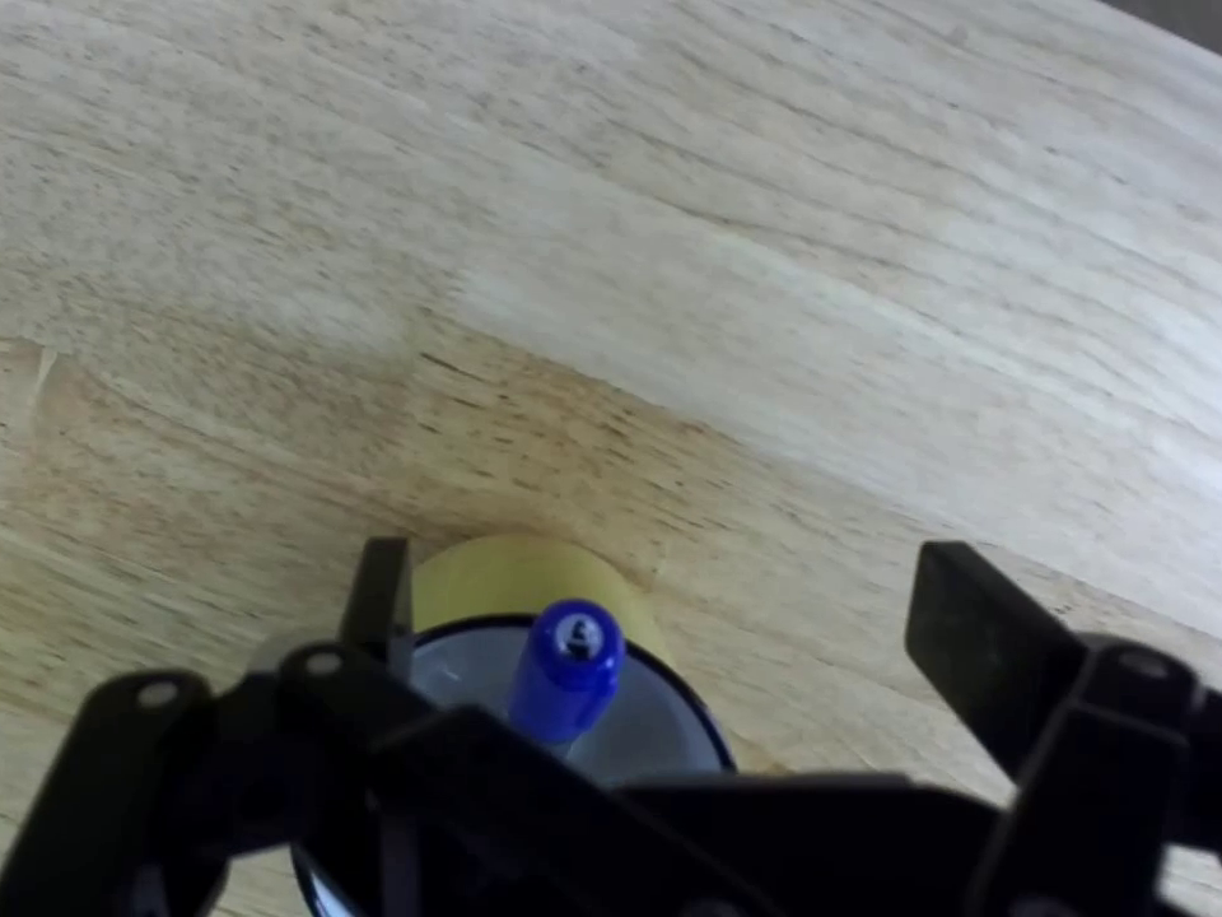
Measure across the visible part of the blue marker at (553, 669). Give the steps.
Actual size ≈ 1.8 cm
Opposite edges: (520, 658), (615, 690)
Size in pixels = √((615 − 520)² + (690 − 658)²) = 100 px
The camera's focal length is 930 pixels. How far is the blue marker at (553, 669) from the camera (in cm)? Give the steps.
Depth = focal length × actual size / size in pixels = 930 × 1.8 / 100 = 16.7 cm
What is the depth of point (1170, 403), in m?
0.26
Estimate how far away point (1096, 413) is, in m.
0.26
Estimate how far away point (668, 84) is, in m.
0.25
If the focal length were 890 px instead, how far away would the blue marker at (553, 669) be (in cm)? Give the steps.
Depth = focal length × actual size / size in pixels = 890 × 1.8 / 100 = 16.0 cm
